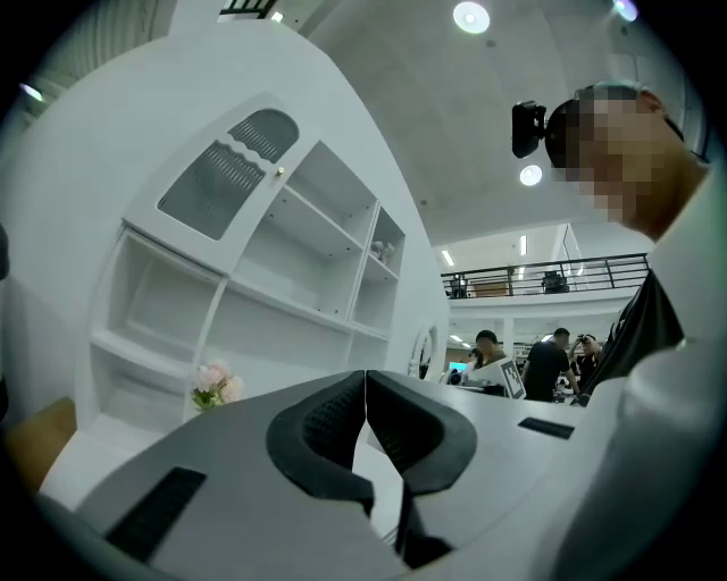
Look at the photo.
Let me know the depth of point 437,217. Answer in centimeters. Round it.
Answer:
Roughly 518 centimeters.
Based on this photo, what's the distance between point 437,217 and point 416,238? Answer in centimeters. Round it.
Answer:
Roughly 435 centimeters.
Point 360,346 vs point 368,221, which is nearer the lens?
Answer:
Point 368,221.
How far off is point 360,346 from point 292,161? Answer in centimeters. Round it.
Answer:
Roughly 91 centimeters.
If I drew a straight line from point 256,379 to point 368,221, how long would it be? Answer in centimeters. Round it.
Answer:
Roughly 86 centimeters.
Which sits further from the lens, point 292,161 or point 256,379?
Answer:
Point 256,379.
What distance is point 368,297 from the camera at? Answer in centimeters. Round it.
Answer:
Roughly 100 centimeters.
